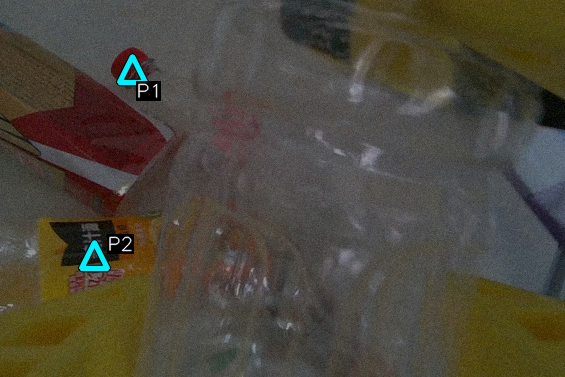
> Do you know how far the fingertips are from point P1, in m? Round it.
0.25
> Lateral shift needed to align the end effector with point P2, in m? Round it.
0.10 left
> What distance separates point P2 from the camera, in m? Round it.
0.19
